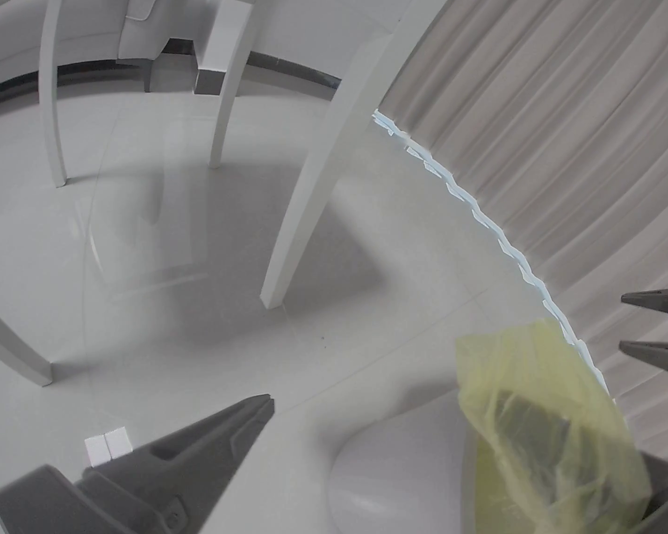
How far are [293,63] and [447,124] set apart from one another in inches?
42.94

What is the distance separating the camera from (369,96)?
0.156 meters

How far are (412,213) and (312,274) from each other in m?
0.490

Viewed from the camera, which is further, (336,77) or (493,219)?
(336,77)

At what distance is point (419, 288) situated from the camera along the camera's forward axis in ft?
1.758

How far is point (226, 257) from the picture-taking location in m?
0.391

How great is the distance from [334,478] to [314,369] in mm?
148

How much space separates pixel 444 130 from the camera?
4.170 feet

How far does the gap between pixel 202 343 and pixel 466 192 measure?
140.7 centimetres

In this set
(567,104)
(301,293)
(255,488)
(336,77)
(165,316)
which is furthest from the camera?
(336,77)

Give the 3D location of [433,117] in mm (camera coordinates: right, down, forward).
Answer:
(576, -926, 1264)

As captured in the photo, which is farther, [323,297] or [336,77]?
[336,77]

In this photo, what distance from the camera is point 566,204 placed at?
801mm

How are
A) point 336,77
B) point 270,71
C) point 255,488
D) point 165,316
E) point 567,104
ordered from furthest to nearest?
point 336,77, point 270,71, point 567,104, point 165,316, point 255,488

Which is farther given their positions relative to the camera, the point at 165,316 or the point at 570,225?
the point at 570,225

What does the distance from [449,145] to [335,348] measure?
53.97 inches

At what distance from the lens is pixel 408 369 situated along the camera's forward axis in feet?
1.267

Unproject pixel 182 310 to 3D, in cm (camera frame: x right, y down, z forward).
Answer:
(-21.0, 5.7, 30.9)

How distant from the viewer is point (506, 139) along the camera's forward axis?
97.5 cm

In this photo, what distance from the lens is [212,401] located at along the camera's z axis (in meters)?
0.255

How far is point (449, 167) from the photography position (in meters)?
1.285

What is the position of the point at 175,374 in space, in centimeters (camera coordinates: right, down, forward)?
(-19.7, 12.6, 25.6)

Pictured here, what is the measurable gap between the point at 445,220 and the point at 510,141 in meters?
0.672
